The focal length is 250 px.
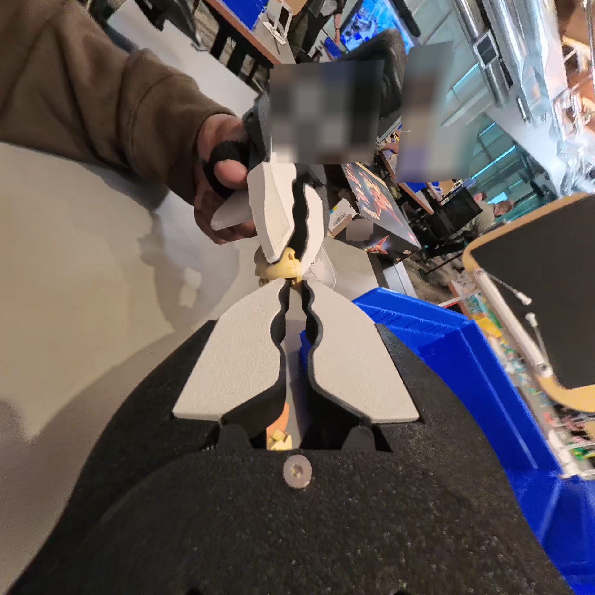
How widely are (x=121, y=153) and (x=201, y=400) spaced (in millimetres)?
269

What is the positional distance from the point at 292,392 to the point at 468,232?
13.594 feet

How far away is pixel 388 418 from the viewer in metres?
0.064

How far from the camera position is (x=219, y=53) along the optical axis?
6.349ft

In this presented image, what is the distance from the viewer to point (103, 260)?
0.216m

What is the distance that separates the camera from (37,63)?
0.185 meters

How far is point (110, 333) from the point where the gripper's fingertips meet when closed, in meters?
0.157

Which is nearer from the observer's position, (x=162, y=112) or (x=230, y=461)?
(x=230, y=461)

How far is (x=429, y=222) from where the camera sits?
3.615 m

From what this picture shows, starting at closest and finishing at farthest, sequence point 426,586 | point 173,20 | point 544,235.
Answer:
point 426,586 → point 173,20 → point 544,235

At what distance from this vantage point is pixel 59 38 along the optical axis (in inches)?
7.26

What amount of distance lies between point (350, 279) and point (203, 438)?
449 millimetres

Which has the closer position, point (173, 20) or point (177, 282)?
point (177, 282)

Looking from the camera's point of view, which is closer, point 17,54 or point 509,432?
point 17,54

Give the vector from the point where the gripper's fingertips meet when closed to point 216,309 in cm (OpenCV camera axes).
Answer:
(-8.5, 2.2, 11.9)

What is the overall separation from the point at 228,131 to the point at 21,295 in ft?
0.598

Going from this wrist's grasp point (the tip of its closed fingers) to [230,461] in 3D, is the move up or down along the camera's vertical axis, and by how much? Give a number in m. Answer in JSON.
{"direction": "down", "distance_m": 0.042}

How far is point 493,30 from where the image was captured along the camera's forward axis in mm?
4624

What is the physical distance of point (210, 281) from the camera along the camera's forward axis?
0.909 feet

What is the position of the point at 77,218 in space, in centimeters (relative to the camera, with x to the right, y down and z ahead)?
(-19.4, -6.9, 22.0)

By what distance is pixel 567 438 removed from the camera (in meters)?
1.441

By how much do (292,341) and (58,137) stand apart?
0.291 meters

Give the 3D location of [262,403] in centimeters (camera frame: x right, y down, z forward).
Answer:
(-1.0, 2.9, 6.8)

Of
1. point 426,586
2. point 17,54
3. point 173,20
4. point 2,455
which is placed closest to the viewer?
point 426,586

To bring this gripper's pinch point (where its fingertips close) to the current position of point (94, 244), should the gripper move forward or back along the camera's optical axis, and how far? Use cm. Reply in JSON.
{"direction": "forward", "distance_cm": 7.4}

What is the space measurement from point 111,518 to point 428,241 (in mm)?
4825

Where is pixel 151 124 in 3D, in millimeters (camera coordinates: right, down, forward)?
(-121, -143, 206)
